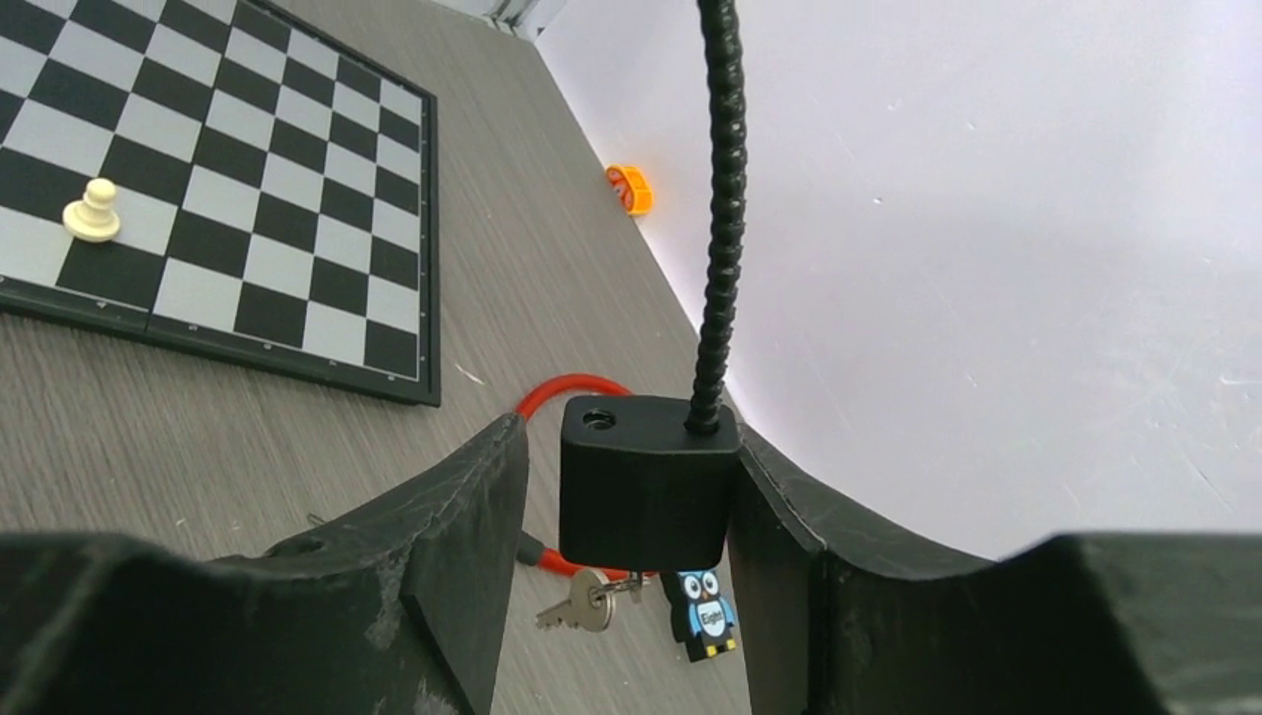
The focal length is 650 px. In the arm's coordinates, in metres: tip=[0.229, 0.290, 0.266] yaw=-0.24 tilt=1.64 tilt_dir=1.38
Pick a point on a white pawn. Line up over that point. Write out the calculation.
White pawn: at (90, 219)
Spot straight below the gripper: (621, 432)
Offset right in the picture ≈ -0.157 m
Offset up in the picture ≈ 0.170 m
Picture right, in the arm's axes = (cos(yaw), sin(yaw)) = (cos(-0.24), sin(-0.24)) = (0.971, -0.238)
Picture up, in the arm's axes = (-sin(yaw), cos(yaw)) = (0.238, 0.971)
Move = offset right × picture right + offset up × picture up = -0.157 × (0.971, -0.238) + 0.170 × (0.238, 0.971) = (-0.112, 0.202) m
New position = tip + move = (0.229, 0.290) + (-0.112, 0.202) = (0.117, 0.492) m
Distance to move = √((-0.112)² + 0.202²) = 0.231 m
Already lined up (within 0.02 m)? 0.231 ≥ 0.02, so no
